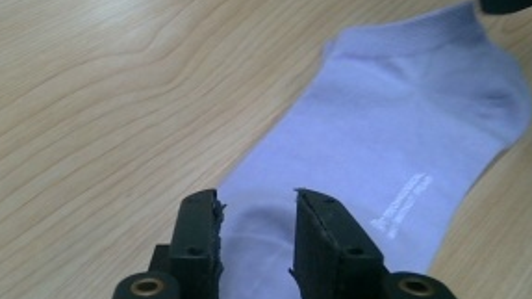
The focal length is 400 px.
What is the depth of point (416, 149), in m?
0.18
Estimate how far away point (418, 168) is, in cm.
17.6
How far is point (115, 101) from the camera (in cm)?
18.4
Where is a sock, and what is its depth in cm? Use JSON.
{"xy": [410, 112], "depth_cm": 19.0}
